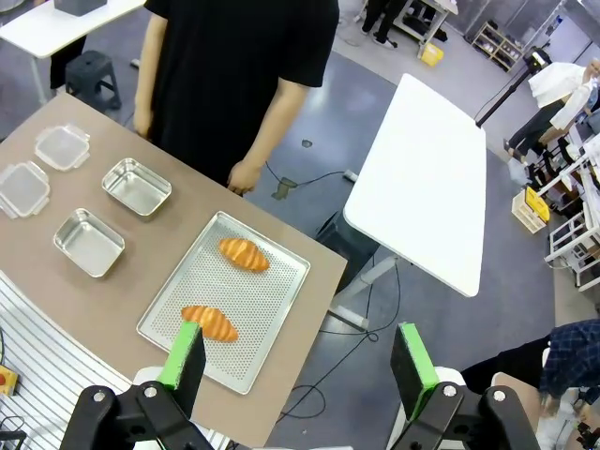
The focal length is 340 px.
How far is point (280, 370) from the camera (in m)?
0.801
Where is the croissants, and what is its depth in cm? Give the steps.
Position in the image: (245, 254)
Opposite edges: (219, 249), (267, 258)
Apparent size = √((267 − 219)² + (258 − 249)²) = 49 px
Physical size ≈ 12.8 cm
Depth = focal length × physical size / apparent size = 340 × 12.8 / 49 = 88.8 cm
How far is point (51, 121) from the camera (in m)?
0.891
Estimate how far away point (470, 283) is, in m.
1.147
